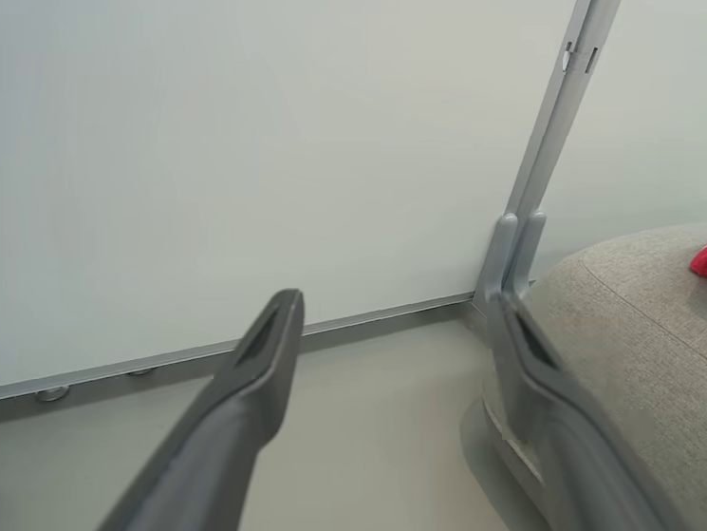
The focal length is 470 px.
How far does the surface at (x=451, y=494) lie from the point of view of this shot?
570 mm
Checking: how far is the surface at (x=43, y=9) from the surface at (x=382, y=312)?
554 mm
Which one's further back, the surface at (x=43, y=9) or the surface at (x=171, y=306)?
the surface at (x=171, y=306)
